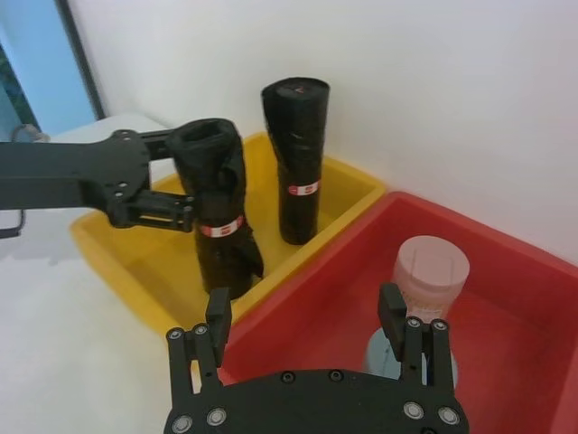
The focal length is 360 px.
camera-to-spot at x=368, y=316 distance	12 inches
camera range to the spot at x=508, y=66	9 inches
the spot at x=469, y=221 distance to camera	12 inches
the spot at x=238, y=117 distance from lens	19 inches
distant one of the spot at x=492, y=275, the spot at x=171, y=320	The spot at x=492, y=275
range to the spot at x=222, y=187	10 inches
